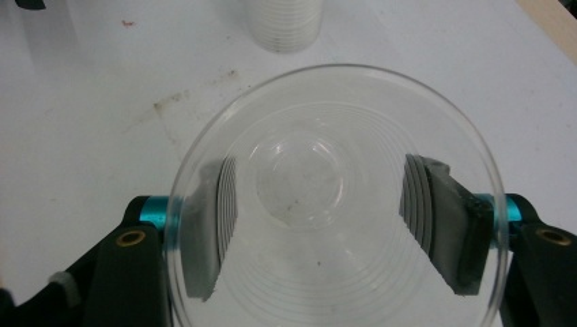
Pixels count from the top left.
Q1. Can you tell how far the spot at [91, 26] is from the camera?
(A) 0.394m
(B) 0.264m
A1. (B)

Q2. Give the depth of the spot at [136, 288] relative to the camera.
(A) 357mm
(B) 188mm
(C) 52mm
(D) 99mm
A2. (C)

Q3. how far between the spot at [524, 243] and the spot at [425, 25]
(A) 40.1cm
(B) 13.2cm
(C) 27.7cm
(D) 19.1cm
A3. (C)

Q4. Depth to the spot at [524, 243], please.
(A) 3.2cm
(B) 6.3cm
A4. (B)

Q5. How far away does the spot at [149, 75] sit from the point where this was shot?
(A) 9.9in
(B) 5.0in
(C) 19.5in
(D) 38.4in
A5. (A)

